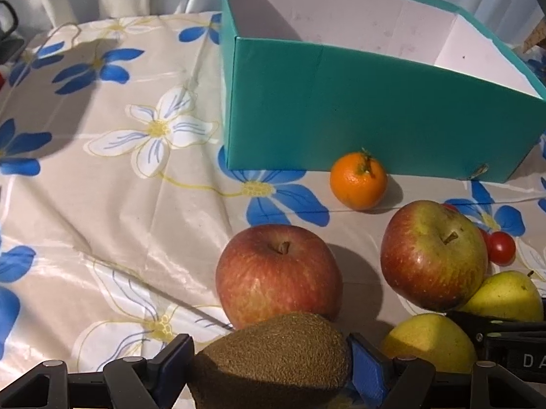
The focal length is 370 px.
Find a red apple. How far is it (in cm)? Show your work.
Pixel: (273, 268)
Edge pixels: (215, 279), (338, 269)
Size in the image = √((338 - 215)² + (279 - 269)²) = 123 px
Real size ≈ 6.0 cm
Distance = focal length · real size / size in the image = 370 · 6.0 / 123 = 18.0 cm
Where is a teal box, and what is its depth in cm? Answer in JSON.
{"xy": [335, 64], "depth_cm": 19.3}
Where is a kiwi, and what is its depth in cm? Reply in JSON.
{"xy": [273, 372], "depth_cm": 11.7}
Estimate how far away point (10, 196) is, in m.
0.231
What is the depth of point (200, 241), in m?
0.231
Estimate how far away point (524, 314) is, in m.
0.173
